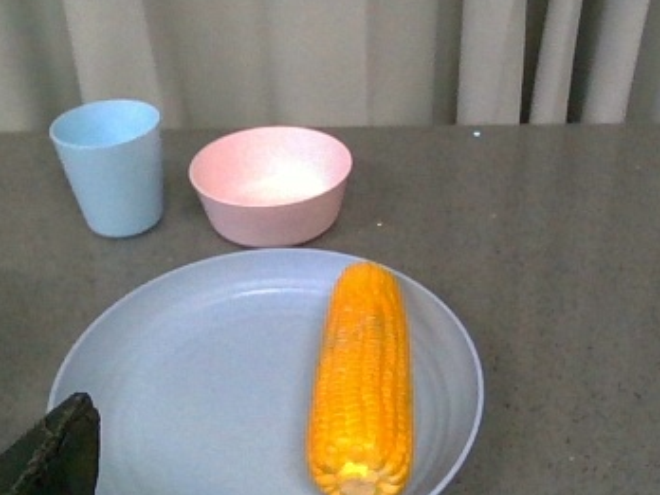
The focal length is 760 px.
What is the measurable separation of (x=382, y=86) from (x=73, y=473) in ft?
2.08

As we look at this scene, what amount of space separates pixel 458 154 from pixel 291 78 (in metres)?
0.17

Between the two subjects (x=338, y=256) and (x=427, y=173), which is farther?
(x=427, y=173)

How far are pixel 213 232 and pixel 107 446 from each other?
21.4cm

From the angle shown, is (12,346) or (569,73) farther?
(569,73)

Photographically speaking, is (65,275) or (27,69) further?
(27,69)

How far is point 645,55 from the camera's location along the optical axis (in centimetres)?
68.2

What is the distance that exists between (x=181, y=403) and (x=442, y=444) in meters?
0.14

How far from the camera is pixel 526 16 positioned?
647 mm

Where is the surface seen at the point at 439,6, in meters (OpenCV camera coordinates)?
(0.097, -0.214, 0.665)

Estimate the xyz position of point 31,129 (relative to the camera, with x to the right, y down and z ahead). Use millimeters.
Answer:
(-288, -114, 733)

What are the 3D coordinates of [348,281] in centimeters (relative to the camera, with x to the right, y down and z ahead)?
(1.1, 2.0, 44.1)

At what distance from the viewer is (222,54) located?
0.70 metres

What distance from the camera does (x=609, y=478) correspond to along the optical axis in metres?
0.37

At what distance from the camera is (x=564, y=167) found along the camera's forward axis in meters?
0.64

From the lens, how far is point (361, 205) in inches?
23.29

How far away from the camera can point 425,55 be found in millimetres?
689

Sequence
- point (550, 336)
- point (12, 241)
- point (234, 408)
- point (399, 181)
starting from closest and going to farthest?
point (234, 408) < point (550, 336) < point (12, 241) < point (399, 181)

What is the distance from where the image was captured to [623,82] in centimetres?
67.7

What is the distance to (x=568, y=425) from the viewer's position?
15.69 inches

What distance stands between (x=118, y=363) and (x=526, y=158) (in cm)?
39.5

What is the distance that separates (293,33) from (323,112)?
0.08 m

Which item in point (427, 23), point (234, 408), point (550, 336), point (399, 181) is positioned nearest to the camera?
point (234, 408)
